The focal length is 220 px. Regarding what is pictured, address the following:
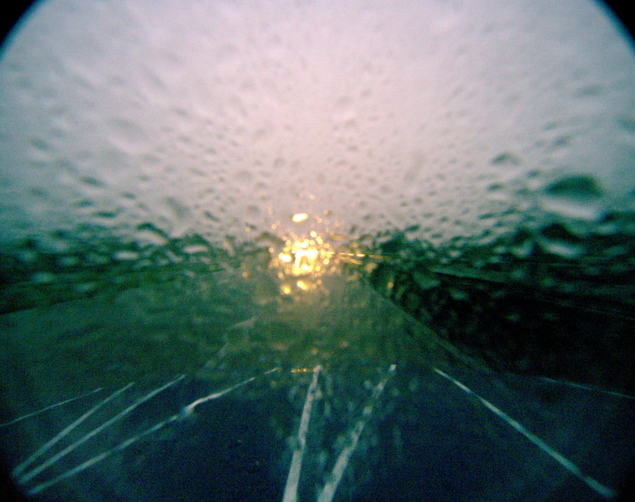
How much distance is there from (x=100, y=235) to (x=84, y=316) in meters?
50.6

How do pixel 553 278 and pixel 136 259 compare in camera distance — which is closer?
pixel 553 278

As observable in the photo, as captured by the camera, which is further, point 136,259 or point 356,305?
point 136,259

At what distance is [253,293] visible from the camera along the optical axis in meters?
9.42

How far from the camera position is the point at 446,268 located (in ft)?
19.5

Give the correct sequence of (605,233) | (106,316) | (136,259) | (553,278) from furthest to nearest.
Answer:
(136,259) > (605,233) > (106,316) > (553,278)

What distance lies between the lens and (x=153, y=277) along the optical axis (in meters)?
26.9

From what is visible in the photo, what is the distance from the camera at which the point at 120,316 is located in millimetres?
6570

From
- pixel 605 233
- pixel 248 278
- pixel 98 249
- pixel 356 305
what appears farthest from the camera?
pixel 98 249

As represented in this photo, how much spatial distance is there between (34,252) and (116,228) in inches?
610

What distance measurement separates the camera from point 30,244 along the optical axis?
43723 mm

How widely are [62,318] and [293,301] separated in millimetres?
6863

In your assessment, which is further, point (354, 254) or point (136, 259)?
point (136, 259)

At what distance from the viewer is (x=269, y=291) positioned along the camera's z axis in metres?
9.80

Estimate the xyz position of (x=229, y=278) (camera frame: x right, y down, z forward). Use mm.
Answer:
(-6223, 1737, 15578)

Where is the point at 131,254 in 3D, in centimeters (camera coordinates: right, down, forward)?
(-4051, 14, 4821)

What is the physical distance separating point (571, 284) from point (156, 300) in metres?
11.4

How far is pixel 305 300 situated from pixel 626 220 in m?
25.2

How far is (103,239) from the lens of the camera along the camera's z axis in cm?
4373

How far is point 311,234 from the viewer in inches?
169

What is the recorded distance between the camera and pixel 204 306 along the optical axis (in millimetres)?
7442

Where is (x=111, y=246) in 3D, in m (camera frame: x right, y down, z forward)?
(-39.84, -1.24, 42.84)

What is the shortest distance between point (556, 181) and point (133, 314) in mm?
31763
